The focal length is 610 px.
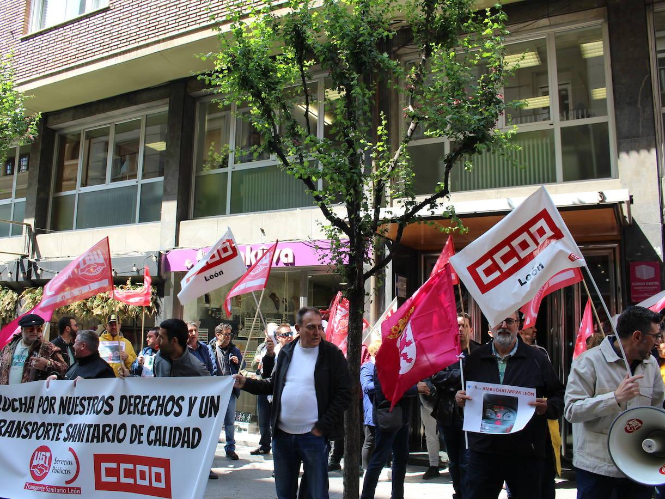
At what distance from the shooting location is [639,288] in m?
8.99

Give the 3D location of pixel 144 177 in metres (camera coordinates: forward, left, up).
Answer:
(14.14, 4.36, 1.66)

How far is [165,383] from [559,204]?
544cm

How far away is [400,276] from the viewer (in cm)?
1050

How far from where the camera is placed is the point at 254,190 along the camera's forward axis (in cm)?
1264

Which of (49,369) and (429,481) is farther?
(429,481)

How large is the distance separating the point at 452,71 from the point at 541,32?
5362 millimetres

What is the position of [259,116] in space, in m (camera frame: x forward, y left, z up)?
(6.31, 0.75, 1.38)

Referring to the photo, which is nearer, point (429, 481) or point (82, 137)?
point (429, 481)

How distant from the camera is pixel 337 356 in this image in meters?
4.98

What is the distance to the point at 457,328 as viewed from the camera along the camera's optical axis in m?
5.75

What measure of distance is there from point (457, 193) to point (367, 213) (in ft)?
16.3

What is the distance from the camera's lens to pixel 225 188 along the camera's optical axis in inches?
515

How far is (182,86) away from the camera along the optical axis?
13.5m

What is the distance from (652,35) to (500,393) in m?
7.72

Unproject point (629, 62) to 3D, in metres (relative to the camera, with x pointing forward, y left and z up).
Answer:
(9.53, -4.58, 2.89)

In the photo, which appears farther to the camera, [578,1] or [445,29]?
[578,1]

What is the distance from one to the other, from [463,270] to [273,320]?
7.64m

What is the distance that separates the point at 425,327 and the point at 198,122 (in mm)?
9743

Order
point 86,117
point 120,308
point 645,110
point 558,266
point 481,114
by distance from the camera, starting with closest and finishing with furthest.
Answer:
point 558,266 < point 481,114 < point 645,110 < point 120,308 < point 86,117

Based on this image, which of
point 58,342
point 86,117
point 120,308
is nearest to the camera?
point 58,342

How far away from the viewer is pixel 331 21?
6.28m

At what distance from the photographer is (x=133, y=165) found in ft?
47.3
